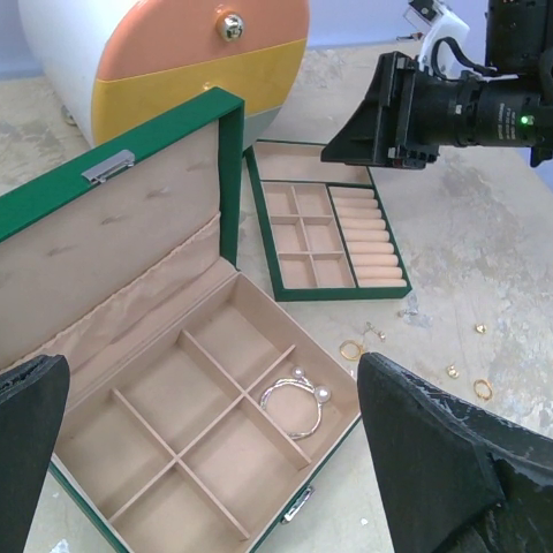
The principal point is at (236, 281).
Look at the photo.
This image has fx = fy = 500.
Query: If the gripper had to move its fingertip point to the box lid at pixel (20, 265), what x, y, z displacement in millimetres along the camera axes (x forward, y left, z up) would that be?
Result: [133, 116, 34]
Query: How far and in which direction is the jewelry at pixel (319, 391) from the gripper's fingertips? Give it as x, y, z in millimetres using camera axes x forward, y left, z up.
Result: [328, -87, -81]
